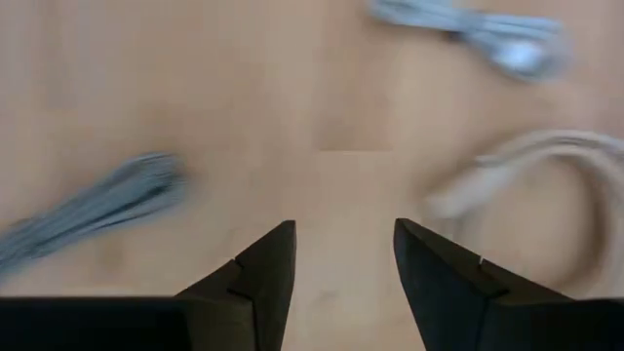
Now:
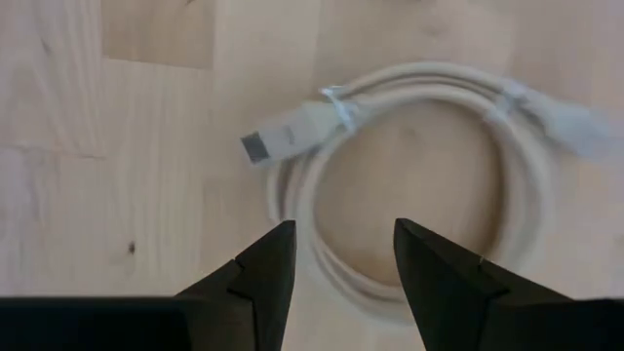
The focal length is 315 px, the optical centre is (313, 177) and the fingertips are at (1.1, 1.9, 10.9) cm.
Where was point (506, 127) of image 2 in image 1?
[605, 168]
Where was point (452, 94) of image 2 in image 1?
[570, 150]
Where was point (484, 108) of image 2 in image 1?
[589, 157]
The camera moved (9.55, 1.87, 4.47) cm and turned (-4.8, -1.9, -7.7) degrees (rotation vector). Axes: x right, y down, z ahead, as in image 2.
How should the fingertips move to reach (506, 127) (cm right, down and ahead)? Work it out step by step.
In image 1: (605, 168)
Lens distortion: small
With the camera's turn undone = (605, 168) rotated by (4.8, 1.9, 7.7) degrees = (626, 182)
Shift in x = 626 - 506 = 120 px
Pixels from centre = 626 - 313 = 313 px
Depth = (focal length · move right - pixels from centre · move ahead) / shift = (315 · 9.55 - 313 · 4.47) / 120 = (3008.25 - 1399.11) / 120 = 1609.14 / 120 = 13.4 cm
Right of the camera = (x - centre x) · depth / focal length = (506 - 313) · 13.4 / 315 = 8.2 cm
Down from the camera = (y - centre y) · depth / focal length = (127 - 177) · 13.4 / 315 = -2.1 cm
Offset = (right, down, depth) - fingertips = (8.2, -2.1, 13.4) - (1.1, 1.9, 10.9) = (7.1, -4.0, 2.5) cm
Would closing now pinch that exact spot? no
